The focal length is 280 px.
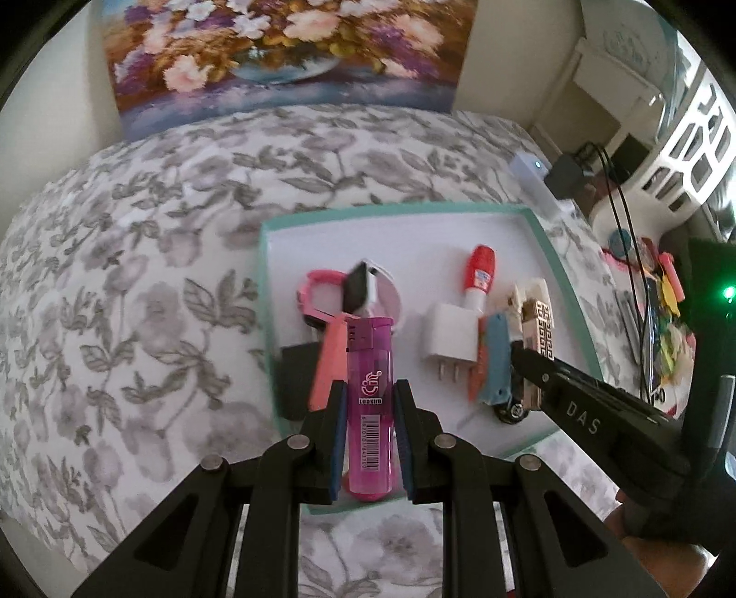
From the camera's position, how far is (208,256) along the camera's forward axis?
0.781 ft

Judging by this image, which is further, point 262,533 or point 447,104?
point 447,104

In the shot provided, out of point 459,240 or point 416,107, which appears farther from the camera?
point 416,107

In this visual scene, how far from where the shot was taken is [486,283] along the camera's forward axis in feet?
0.78

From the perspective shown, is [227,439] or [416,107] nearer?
[227,439]

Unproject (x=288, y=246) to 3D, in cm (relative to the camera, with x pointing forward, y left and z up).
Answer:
(24.5, 7.2, 6.3)

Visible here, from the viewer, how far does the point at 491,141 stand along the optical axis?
376 mm

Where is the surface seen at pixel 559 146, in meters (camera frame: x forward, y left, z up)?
(0.434, -0.430, 0.379)

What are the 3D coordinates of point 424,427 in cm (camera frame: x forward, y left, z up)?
(8.6, -1.9, -3.6)

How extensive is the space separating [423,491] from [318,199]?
279 mm

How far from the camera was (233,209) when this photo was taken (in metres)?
0.26

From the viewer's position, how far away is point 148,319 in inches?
8.18

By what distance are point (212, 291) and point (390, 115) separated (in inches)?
14.45

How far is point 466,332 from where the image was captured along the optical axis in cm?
20.7

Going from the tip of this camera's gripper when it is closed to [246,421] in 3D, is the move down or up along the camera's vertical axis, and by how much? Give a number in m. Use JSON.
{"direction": "down", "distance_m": 0.046}

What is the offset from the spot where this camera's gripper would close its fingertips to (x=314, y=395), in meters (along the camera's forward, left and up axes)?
(0.026, 0.030, -0.011)

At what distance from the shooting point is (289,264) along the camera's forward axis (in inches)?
9.44

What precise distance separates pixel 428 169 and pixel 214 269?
0.27 m

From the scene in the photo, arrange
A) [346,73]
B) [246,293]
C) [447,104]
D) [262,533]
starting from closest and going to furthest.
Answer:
[262,533], [246,293], [346,73], [447,104]

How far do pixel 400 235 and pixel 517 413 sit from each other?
0.634 feet

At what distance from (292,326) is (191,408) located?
111 millimetres

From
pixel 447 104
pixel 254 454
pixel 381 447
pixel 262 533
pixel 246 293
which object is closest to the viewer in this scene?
pixel 262 533

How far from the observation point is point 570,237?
0.32 meters

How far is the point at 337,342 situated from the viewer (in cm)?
17.3

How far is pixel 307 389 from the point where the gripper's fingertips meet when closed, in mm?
63

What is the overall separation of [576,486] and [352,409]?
278mm

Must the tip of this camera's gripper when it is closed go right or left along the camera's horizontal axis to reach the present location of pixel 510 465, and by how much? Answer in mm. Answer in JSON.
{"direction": "right", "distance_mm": 43}
